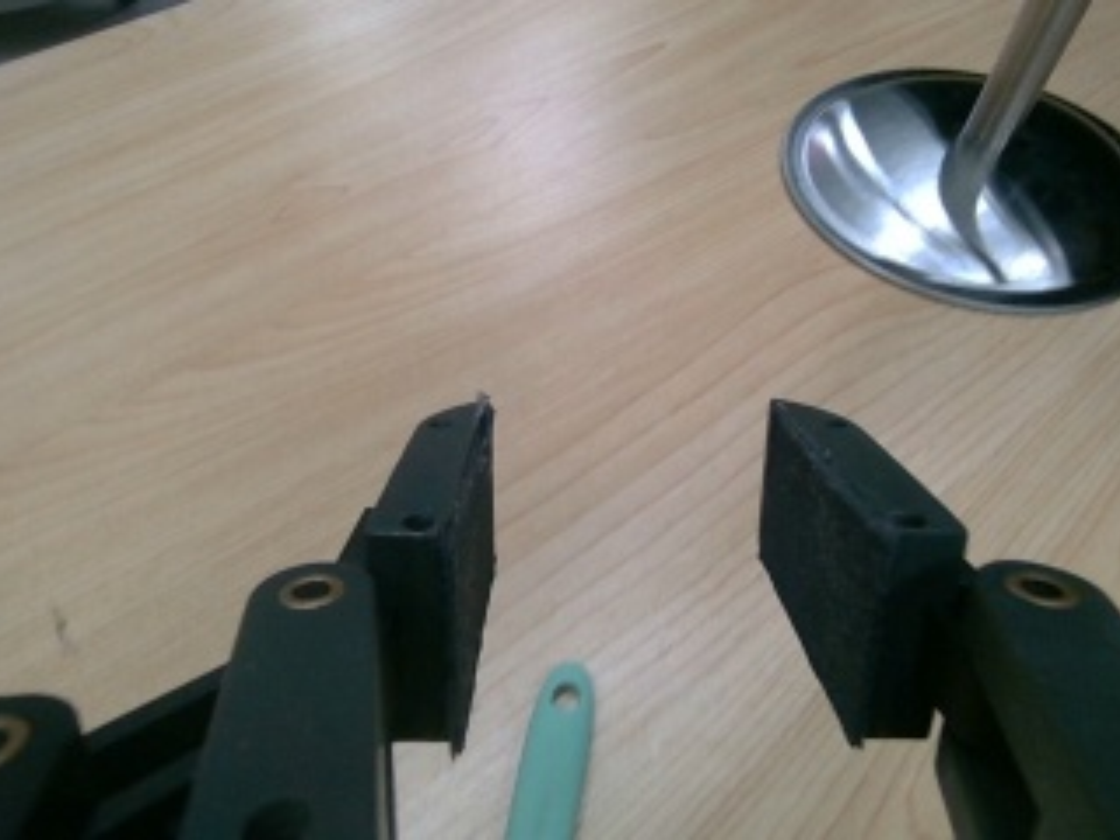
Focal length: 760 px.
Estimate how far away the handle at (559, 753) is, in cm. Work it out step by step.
Real size ≈ 1.7 cm
Endpoints: (521, 746), (590, 760)
Size in the image = sqrt((590 - 521)^2 + (760 - 746)^2) = 70 px
Distance from the camera = focal length * real size / size in the image = 760 * 1.7 / 70 = 18.5 cm
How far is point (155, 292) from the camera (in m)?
0.275
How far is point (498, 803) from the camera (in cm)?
17.8
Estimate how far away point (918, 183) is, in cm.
29.4
